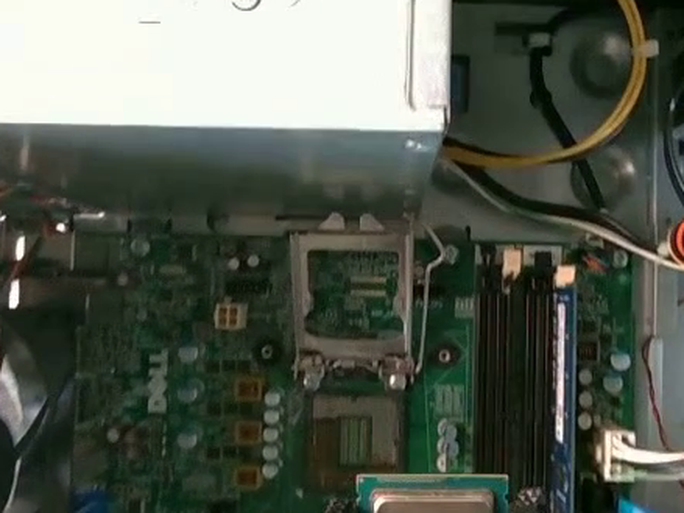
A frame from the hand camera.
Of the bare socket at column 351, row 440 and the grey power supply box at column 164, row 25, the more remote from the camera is the bare socket.
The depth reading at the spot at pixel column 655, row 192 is 26 cm.
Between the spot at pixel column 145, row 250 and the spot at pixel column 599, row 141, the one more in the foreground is the spot at pixel column 599, row 141.
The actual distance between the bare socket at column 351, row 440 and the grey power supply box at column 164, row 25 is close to 18 cm.
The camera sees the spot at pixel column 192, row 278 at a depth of 27 cm.
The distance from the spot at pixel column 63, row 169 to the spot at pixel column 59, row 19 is 6 cm.
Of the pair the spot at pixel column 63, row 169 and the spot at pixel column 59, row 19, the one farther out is the spot at pixel column 63, row 169.
